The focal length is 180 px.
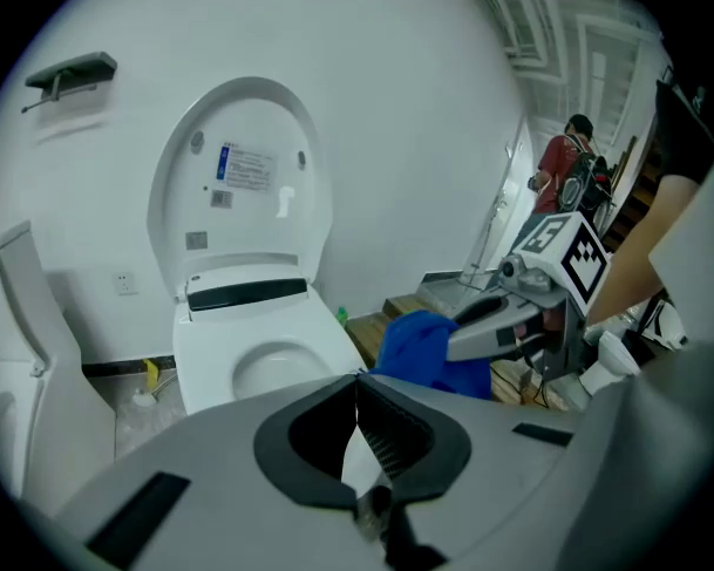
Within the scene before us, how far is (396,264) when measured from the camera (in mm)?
1097

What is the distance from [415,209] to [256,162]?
32.67 inches

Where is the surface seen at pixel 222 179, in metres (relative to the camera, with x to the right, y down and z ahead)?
(-0.319, -0.250, 0.324)

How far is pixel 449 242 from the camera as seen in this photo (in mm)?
1368

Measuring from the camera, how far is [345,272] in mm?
880

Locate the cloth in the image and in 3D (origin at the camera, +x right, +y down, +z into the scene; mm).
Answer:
[417,340], at (57, 52, 158)

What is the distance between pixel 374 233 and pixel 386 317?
60.2cm

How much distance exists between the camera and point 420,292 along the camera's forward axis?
1.410m

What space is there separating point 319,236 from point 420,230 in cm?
77.8

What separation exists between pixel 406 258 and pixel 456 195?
62.1 centimetres

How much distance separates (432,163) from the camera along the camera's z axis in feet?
2.697

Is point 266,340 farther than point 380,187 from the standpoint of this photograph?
No

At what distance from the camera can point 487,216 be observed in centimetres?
159.6

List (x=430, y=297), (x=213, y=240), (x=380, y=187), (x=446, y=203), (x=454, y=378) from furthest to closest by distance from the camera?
(x=430, y=297) → (x=446, y=203) → (x=380, y=187) → (x=213, y=240) → (x=454, y=378)

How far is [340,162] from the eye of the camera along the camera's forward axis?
573 mm

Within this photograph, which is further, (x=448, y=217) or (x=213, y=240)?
(x=448, y=217)

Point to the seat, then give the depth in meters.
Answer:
(217, 372), 0.274 meters

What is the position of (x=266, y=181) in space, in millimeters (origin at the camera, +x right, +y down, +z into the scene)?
(-236, -274, 397)

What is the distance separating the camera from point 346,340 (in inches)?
17.70
